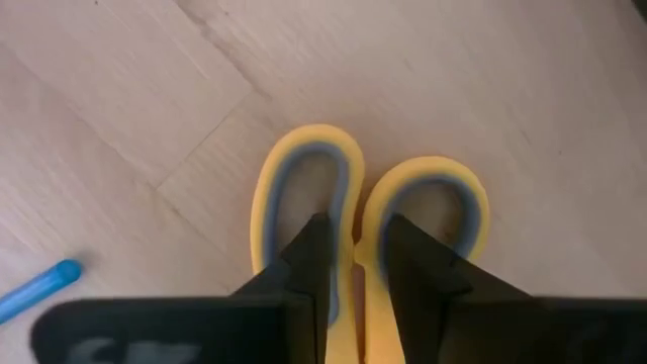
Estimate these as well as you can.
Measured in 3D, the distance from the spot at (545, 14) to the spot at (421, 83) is five centimetres.
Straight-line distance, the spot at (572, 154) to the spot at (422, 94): six centimetres.
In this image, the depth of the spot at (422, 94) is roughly eleven centimetres.
